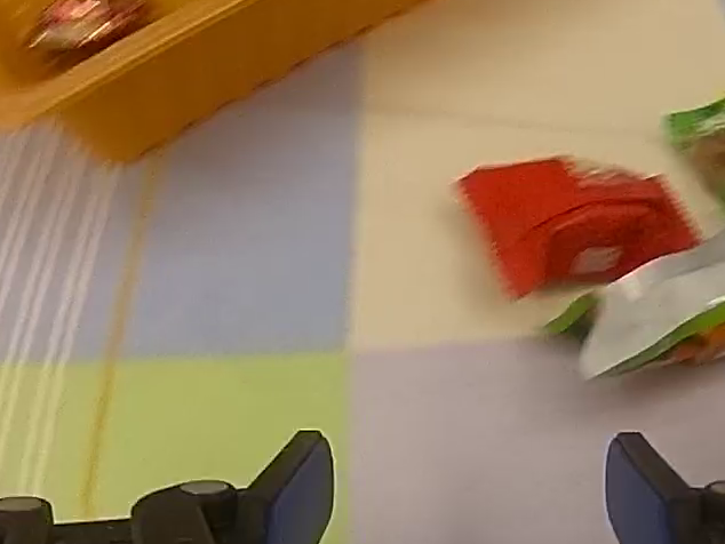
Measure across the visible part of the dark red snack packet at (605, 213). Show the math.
Physical size ≈ 5.7 cm
Endpoints: (485, 234), (677, 202)
Size in the image = √((677 - 485)² + (234 - 202)²) = 195 px
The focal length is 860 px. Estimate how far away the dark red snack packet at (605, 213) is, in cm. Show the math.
Distance = focal length · physical size / size in the image = 860 · 5.7 / 195 = 25.1 cm
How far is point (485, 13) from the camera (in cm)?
32.8
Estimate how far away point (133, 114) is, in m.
0.26
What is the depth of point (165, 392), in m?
0.23
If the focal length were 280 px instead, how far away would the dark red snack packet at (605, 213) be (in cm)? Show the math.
Distance = focal length · physical size / size in the image = 280 · 5.7 / 195 = 8.2 cm
